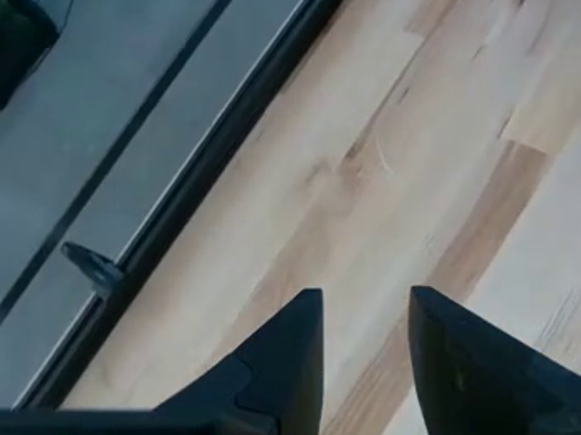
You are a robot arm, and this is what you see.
**Question:** depth from camera for the spot at column 227, row 181
A) 28.0 inches
B) 17.3 inches
**Answer:** B

**Question:** how far away is the spot at column 446, row 62 from the camera in this shot
A) 5.7 inches
B) 3.5 inches
C) 15.0 inches
D) 9.3 inches
**Answer:** C

**Question:** Assess if the spot at column 7, row 62 is at a larger distance from the camera than the spot at column 318, row 131.
A) Yes
B) No
**Answer:** A

**Question:** Using depth, how far is the spot at column 318, row 131 from the spot at column 7, row 62?
A) 101.9 inches
B) 155.9 inches
**Answer:** A

**Question:** How far is the spot at column 495, row 258 from me, looking through this camera?
A) 12.1 inches
B) 20.2 inches
C) 4.4 inches
D) 7.3 inches
**Answer:** A

**Question:** How much distance separates the camera from the spot at column 556, row 247?
A) 11.6 inches
B) 7.7 inches
C) 5.1 inches
**Answer:** A

**Question:** How much distance separates the camera from the spot at column 257, row 245?
A) 15.7 inches
B) 27.4 inches
C) 9.0 inches
**Answer:** A

